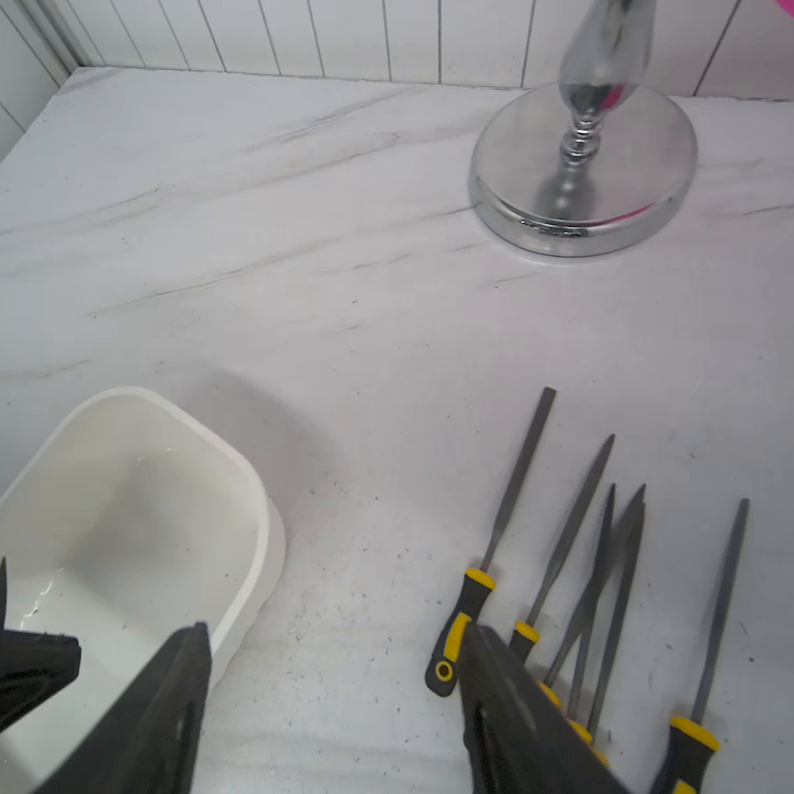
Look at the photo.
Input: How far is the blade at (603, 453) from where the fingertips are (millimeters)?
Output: 237 mm
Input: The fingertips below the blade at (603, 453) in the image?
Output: yes
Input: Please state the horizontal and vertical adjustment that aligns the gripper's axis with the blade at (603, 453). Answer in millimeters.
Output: right: 160 mm; down: 60 mm
